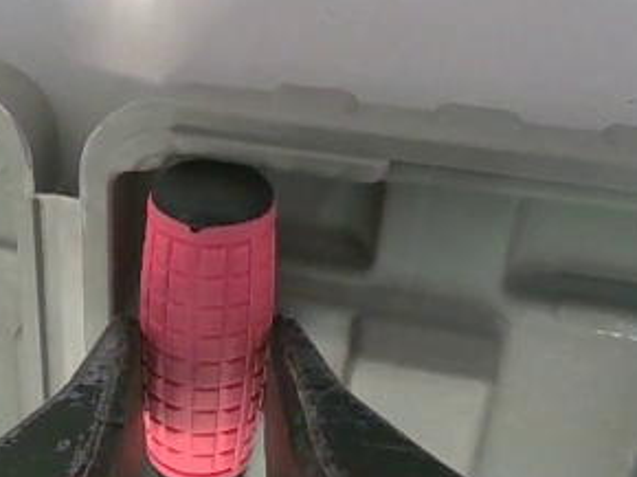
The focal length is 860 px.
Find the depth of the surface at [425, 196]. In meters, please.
0.154 m

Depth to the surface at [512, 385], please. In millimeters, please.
158 mm

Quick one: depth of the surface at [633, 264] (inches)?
6.1 in

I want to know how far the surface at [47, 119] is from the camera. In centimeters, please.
15.4 cm

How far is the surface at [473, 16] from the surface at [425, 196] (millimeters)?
32 mm

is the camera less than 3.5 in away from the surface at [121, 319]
No

